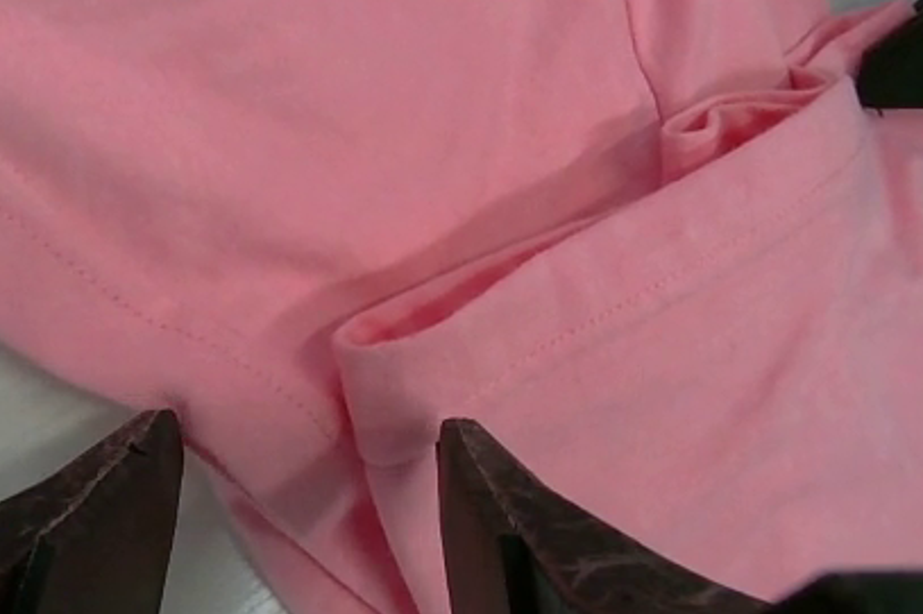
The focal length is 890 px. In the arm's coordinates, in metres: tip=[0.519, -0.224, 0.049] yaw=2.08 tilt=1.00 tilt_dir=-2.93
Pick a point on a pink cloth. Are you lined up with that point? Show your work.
Pink cloth: pixel (332, 118)
Going straight down, the gripper lands at: (272, 432)
Gap right in the image ≈ 0.011 m
Gap up in the image ≈ 0.059 m
Image right, in the arm's axes = (cos(yaw), sin(yaw)) = (cos(2.08), sin(2.08)) = (-0.487, 0.873)
Image up, in the arm's axes = (-sin(yaw), cos(yaw)) = (-0.873, -0.487)
Move = gap right × image right + gap up × image up = 0.011 × (-0.487, 0.873) + 0.059 × (-0.873, -0.487) = (-0.057, -0.019) m
New position = tip + move = (0.519, -0.224) + (-0.057, -0.019) = (0.462, -0.243) m
Length of the move = √((-0.057)² + (-0.019)²) = 0.060 m
Lined up (within 0.02 m)? 0.060 ≥ 0.02, so no
